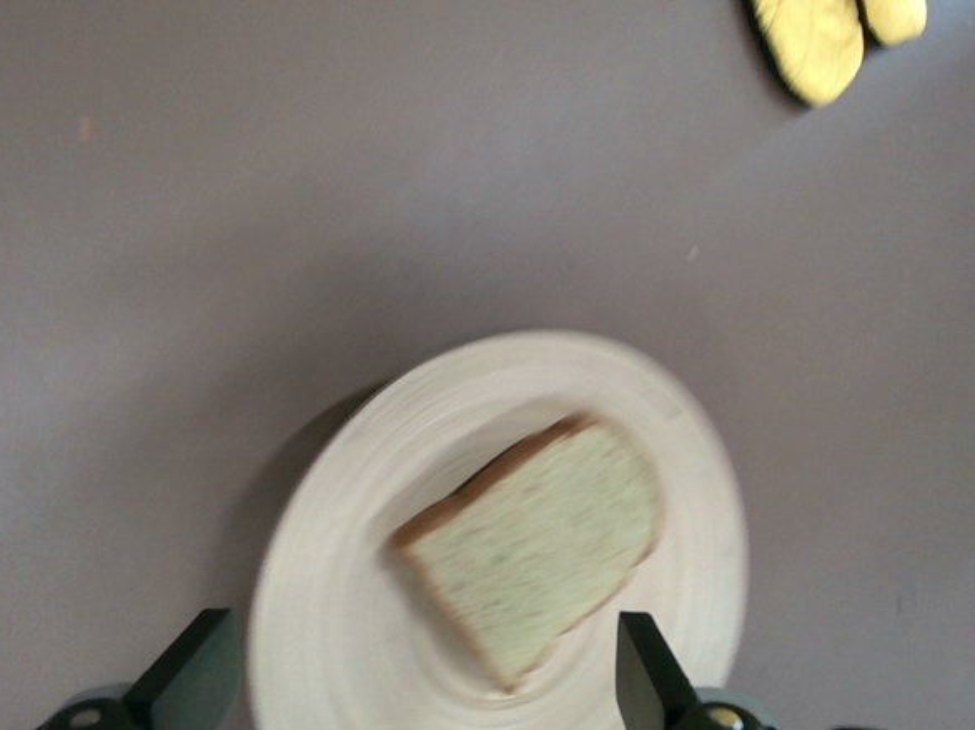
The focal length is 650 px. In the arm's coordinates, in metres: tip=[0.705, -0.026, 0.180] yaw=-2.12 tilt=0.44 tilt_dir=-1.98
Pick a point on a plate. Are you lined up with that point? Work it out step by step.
Plate: at (348, 665)
Where the gripper would land: (308, 532)
Gap right in the image ≈ 0.021 m
Gap up in the image ≈ -0.075 m
Image right, in the arm's axes = (cos(yaw), sin(yaw)) = (cos(-2.12), sin(-2.12)) = (-0.522, -0.853)
Image up, in the arm's axes = (-sin(yaw), cos(yaw)) = (0.853, -0.522)
Move = gap right × image right + gap up × image up = 0.021 × (-0.522, -0.853) + (-0.075) × (0.853, -0.522) = (-0.075, 0.021) m
Target = tip + move = (0.705, -0.026) + (-0.075, 0.021) = (0.630, -0.005) m
Length of the move = √((-0.075)² + 0.021²) = 0.078 m
Lined up (within 0.02 m)? 0.078 ≥ 0.02, so no
